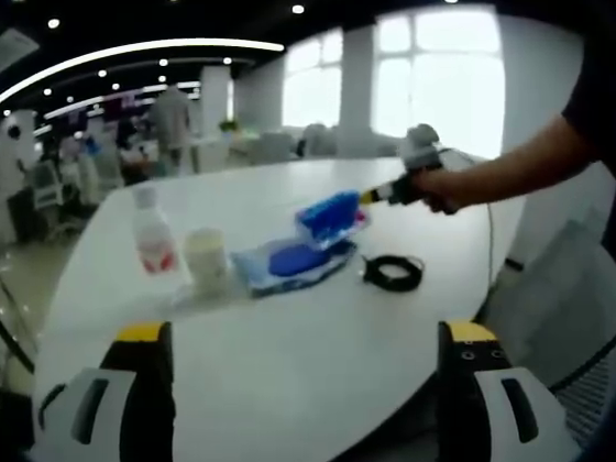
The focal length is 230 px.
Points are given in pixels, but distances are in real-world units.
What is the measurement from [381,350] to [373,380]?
0.148ft

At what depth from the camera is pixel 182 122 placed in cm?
225.3

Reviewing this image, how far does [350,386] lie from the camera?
206 millimetres

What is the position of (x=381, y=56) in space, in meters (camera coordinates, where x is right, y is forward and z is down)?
(0.993, 2.365, -2.310)

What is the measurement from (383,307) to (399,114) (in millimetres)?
2861

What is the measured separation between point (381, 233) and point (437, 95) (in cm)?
245.6

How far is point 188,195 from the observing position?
738 mm

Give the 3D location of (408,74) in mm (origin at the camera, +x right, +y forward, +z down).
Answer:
(1238, 2180, -1892)

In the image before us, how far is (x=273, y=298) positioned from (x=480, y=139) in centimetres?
253.6

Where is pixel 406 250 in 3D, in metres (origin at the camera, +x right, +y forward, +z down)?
(0.213, 0.475, 0.042)

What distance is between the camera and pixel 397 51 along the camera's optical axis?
2149mm

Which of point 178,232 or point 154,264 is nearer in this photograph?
point 154,264

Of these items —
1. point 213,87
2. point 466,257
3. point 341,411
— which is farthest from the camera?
point 213,87

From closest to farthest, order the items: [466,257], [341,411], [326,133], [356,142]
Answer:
1. [341,411]
2. [466,257]
3. [356,142]
4. [326,133]

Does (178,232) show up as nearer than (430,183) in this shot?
No

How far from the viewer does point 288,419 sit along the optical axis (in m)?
0.169

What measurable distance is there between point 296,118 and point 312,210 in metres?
4.353

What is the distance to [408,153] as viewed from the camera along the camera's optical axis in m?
0.339

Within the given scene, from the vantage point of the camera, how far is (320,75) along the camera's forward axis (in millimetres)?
3362

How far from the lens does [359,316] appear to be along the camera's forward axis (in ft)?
0.999

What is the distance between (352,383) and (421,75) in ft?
9.807

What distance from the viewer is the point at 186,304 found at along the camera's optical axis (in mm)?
297

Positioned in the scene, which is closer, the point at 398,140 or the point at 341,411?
the point at 341,411
